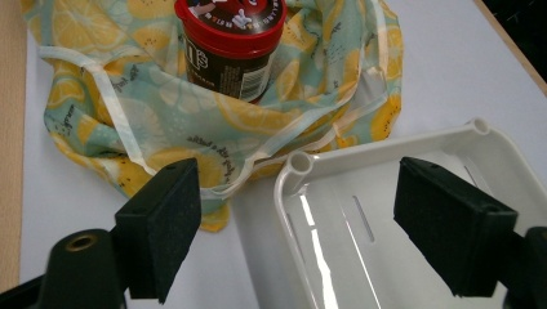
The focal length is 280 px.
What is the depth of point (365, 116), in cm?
21.0
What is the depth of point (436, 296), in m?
0.19
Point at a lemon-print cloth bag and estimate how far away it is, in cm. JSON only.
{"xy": [132, 119], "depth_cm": 15.2}
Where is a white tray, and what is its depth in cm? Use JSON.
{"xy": [334, 258], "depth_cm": 18.9}
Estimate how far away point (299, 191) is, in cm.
20.2
